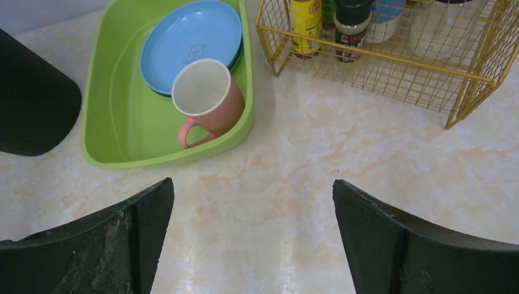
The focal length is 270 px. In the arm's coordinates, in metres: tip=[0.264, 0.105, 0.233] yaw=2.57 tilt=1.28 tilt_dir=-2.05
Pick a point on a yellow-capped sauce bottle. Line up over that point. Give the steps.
Yellow-capped sauce bottle: pixel (308, 12)
Going straight down, the gripper lands at: (303, 227)
Offset right in the image ≈ 0.037 m
Offset up in the image ≈ 0.225 m
Image right, in the arm's axes = (cos(yaw), sin(yaw)) = (cos(2.57), sin(2.57)) = (-0.841, 0.541)
Image up, in the arm's axes = (-sin(yaw), cos(yaw)) = (-0.541, -0.841)
Move = offset right · image right + offset up · image up = 0.037 · (-0.841, 0.541) + 0.225 · (-0.541, -0.841) = (-0.153, -0.169) m
Goal = tip + move = (0.264, 0.105) + (-0.153, -0.169) = (0.111, -0.064) m
Distance to move = √((-0.153)² + (-0.169)²) = 0.228 m
Already lined up (within 0.02 m)? 0.228 ≥ 0.02, so no
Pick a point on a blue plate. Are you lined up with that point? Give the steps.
Blue plate: pixel (197, 33)
Going straight down, the gripper lands at: (303, 227)
Offset right in the image ≈ -0.171 m
Offset up in the image ≈ 0.348 m
Image right, in the arm's axes = (cos(yaw), sin(yaw)) = (cos(2.57), sin(2.57)) = (-0.841, 0.541)
Image up, in the arm's axes = (-sin(yaw), cos(yaw)) = (-0.541, -0.841)
Move = offset right · image right + offset up · image up = -0.171 · (-0.841, 0.541) + 0.348 · (-0.541, -0.841) = (-0.044, -0.385) m
Goal = tip + move = (0.264, 0.105) + (-0.044, -0.385) = (0.220, -0.280) m
Distance to move = √((-0.044)² + (-0.385)²) = 0.388 m
Lined up (within 0.02 m)? 0.388 ≥ 0.02, so no
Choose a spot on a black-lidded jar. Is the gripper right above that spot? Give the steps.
Black-lidded jar: pixel (352, 19)
Going straight down, the gripper lands at: (303, 227)
Offset right in the image ≈ 0.082 m
Offset up in the image ≈ 0.201 m
Image right, in the arm's axes = (cos(yaw), sin(yaw)) = (cos(2.57), sin(2.57)) = (-0.841, 0.541)
Image up, in the arm's axes = (-sin(yaw), cos(yaw)) = (-0.541, -0.841)
Move = offset right · image right + offset up · image up = 0.082 · (-0.841, 0.541) + 0.201 · (-0.541, -0.841) = (-0.178, -0.125) m
Goal = tip + move = (0.264, 0.105) + (-0.178, -0.125) = (0.086, -0.020) m
Distance to move = √((-0.178)² + (-0.125)²) = 0.218 m
Lined up (within 0.02 m)? 0.218 ≥ 0.02, so no
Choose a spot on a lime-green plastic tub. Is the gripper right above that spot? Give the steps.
Lime-green plastic tub: pixel (132, 119)
Going straight down, the gripper lands at: (303, 227)
Offset right in the image ≈ -0.296 m
Offset up in the image ≈ 0.195 m
Image right, in the arm's axes = (cos(yaw), sin(yaw)) = (cos(2.57), sin(2.57)) = (-0.841, 0.541)
Image up, in the arm's axes = (-sin(yaw), cos(yaw)) = (-0.541, -0.841)
Move = offset right · image right + offset up · image up = -0.296 · (-0.841, 0.541) + 0.195 · (-0.541, -0.841) = (0.143, -0.324) m
Goal = tip + move = (0.264, 0.105) + (0.143, -0.324) = (0.407, -0.219) m
Distance to move = √(0.143² + (-0.324)²) = 0.354 m
Lined up (within 0.02 m)? 0.354 ≥ 0.02, so no
